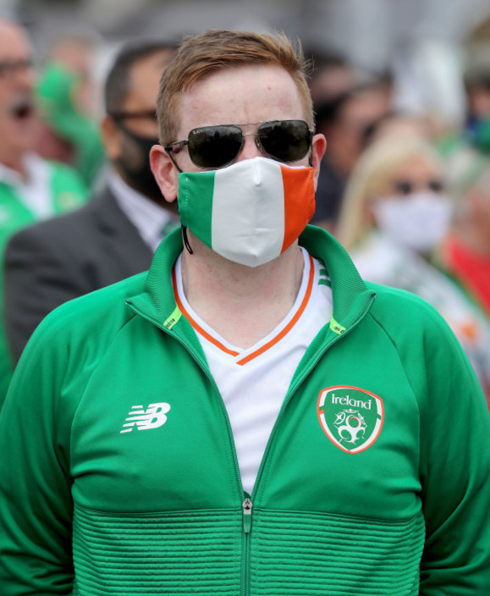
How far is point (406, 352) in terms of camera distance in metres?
4.72

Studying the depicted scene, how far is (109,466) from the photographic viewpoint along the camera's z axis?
179 inches

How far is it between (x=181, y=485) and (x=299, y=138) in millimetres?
843

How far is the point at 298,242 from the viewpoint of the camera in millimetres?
5408

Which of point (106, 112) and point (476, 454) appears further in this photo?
point (106, 112)

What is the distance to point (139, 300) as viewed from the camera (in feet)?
15.6

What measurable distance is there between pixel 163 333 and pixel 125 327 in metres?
0.09

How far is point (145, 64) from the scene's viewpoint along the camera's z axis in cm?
809

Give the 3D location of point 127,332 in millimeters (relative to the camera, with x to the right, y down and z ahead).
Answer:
(-264, 77, 4768)

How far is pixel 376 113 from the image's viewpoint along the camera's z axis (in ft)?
52.0

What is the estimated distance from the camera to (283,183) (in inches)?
186

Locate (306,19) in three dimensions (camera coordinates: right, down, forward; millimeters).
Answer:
(2036, -9190, 70066)

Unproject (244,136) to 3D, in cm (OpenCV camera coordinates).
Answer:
(0, -35, 467)

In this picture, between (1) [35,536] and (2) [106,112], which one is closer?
(1) [35,536]

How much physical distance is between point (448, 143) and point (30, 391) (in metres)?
15.7

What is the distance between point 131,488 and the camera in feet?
14.8

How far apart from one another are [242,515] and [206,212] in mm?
721

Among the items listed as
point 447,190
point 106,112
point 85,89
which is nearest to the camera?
point 106,112

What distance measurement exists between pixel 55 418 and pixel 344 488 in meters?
0.71

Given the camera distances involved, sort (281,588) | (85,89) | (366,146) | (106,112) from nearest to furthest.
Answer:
(281,588) < (106,112) < (366,146) < (85,89)

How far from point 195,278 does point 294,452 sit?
0.63 m

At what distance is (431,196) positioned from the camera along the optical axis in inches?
434

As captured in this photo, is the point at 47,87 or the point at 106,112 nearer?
the point at 106,112
